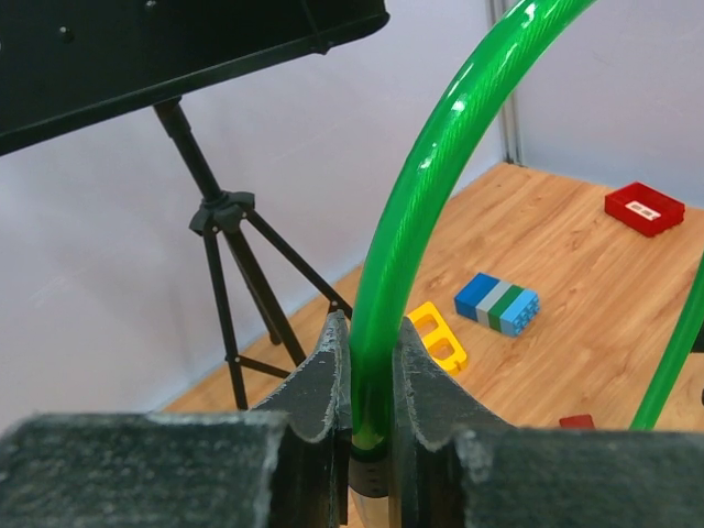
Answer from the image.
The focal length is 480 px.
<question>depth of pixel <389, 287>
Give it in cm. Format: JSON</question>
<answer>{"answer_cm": 10}</answer>
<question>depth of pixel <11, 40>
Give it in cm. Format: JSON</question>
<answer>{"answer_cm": 35}</answer>
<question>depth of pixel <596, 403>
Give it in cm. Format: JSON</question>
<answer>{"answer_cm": 52}</answer>
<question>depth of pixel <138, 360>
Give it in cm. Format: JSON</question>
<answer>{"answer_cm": 69}</answer>
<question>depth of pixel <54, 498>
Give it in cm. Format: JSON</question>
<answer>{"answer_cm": 3}</answer>
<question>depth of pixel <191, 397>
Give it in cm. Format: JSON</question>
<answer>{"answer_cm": 72}</answer>
